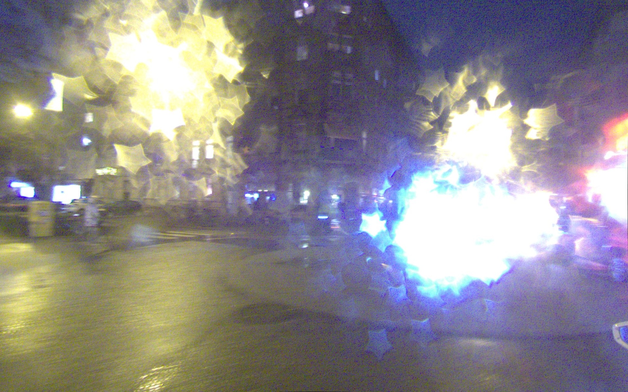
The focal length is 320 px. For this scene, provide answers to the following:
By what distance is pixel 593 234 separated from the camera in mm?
7169

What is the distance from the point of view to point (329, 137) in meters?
25.1

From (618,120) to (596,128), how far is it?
5.98 meters

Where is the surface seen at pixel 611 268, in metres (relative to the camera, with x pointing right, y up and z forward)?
(5.96, -1.37, 6.50)

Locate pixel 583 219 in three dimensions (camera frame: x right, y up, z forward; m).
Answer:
(6.59, -0.51, 7.95)

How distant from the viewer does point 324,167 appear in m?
24.3

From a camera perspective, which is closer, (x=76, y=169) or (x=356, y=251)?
(x=356, y=251)

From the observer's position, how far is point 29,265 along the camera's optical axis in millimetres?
7163

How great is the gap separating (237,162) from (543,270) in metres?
24.8

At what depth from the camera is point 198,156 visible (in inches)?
1216

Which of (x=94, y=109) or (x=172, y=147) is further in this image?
(x=172, y=147)

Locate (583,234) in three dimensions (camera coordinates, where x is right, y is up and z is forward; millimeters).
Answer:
(6395, -822, 7727)

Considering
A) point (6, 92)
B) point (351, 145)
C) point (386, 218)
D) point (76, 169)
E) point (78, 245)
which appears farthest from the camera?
point (76, 169)

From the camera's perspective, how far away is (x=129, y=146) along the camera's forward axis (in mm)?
36925

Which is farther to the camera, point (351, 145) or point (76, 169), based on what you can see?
point (76, 169)

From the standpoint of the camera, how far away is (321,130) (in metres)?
24.2

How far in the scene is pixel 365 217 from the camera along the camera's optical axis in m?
26.8

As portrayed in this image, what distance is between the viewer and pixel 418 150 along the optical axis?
44.4 m

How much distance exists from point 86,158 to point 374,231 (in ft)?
136

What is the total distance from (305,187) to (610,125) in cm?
2018

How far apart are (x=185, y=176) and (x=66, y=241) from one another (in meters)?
21.3

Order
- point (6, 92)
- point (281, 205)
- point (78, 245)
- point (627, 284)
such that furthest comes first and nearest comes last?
point (281, 205)
point (6, 92)
point (78, 245)
point (627, 284)

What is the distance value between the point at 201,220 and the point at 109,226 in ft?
28.4
